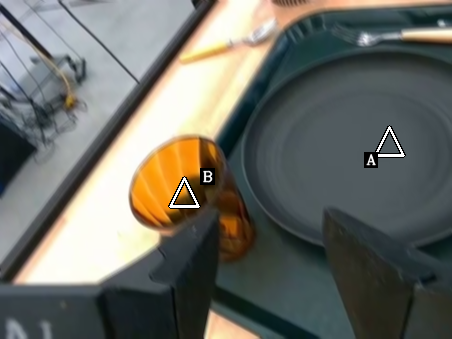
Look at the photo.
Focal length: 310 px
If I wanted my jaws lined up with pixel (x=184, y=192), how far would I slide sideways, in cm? left 7.1 cm
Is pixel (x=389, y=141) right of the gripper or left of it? right
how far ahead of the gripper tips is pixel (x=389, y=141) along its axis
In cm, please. 23.1 cm
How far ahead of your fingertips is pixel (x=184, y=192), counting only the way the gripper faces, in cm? 20.0 cm
